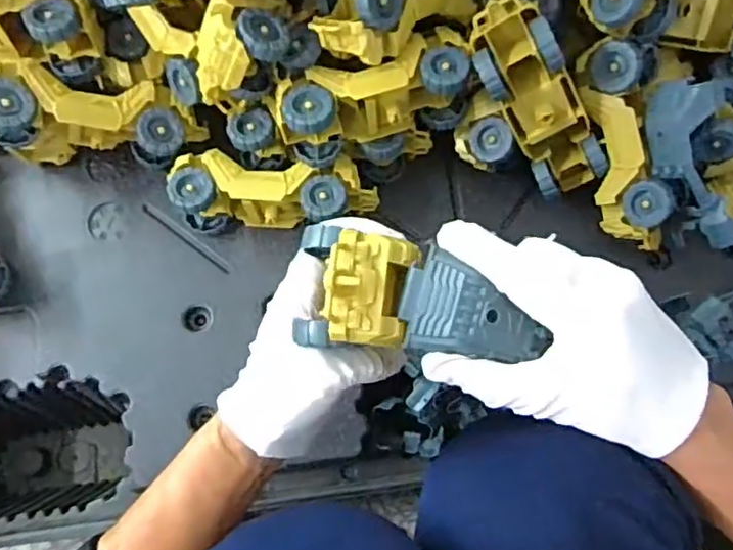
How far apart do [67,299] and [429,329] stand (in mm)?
414

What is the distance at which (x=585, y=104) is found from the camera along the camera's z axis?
505 millimetres

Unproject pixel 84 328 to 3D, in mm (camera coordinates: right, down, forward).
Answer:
(-253, 49, 571)

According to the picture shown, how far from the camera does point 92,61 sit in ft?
1.82

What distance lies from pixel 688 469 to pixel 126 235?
50.0 cm

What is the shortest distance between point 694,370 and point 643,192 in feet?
0.80

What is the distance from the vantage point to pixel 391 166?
0.58 meters

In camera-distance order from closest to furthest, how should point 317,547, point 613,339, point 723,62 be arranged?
point 317,547, point 613,339, point 723,62

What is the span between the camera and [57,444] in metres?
0.66

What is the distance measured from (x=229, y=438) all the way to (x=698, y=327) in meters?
0.39

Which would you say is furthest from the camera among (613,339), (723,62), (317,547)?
(723,62)

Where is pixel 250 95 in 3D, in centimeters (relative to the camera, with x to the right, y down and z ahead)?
(-9.0, -14.1, 50.0)

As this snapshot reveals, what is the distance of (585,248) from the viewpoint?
57.6cm

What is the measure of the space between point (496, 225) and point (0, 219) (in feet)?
1.51

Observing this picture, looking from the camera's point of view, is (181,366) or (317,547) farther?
(181,366)

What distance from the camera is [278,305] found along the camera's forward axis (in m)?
0.35

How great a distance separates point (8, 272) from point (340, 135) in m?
0.33

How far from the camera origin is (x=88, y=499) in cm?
57.2

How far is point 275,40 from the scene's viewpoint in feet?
1.52

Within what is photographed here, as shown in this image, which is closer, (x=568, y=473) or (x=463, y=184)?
(x=568, y=473)

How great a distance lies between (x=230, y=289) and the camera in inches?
22.21

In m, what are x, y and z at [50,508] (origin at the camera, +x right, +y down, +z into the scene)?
(-0.284, 0.211, 0.568)

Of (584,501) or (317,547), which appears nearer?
(317,547)
